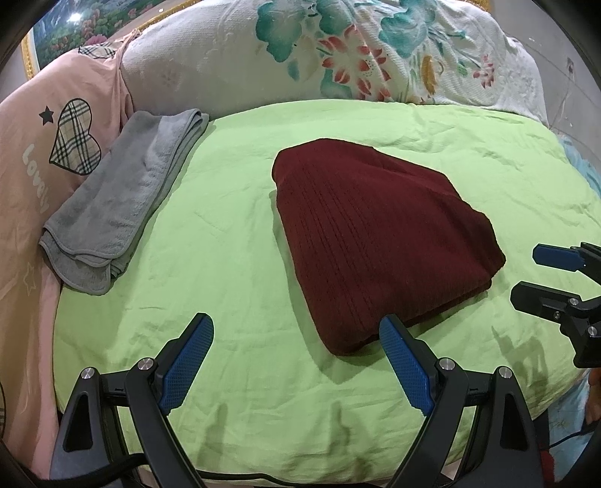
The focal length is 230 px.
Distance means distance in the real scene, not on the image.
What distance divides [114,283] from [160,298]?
0.117 m

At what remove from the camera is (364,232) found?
0.184 m

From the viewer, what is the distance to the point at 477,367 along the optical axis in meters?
0.154

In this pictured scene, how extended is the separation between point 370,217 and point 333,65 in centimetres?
48.2

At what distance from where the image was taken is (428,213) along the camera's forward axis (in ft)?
0.678

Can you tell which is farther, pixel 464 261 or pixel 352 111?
pixel 352 111

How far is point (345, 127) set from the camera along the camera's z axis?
42.8cm

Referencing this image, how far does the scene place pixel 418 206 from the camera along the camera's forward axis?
20.9cm

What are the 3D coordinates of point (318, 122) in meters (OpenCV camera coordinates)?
(0.048, -0.275, 0.446)

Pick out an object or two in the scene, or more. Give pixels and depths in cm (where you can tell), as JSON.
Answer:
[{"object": "green sheet", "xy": [233, 240], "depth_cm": 29.9}, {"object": "pink cover", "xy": [22, 158]}]

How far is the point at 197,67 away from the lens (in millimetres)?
409

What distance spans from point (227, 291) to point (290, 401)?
0.453 feet

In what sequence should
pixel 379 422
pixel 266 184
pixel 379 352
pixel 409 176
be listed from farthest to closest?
1. pixel 266 184
2. pixel 409 176
3. pixel 379 352
4. pixel 379 422

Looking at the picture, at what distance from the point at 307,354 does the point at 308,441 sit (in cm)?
8.5

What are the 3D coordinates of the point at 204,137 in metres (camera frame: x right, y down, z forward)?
(-0.221, -0.270, 0.480)

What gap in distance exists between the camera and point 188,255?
294 mm

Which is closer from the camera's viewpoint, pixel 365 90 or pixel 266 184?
pixel 266 184

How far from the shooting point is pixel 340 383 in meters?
0.176
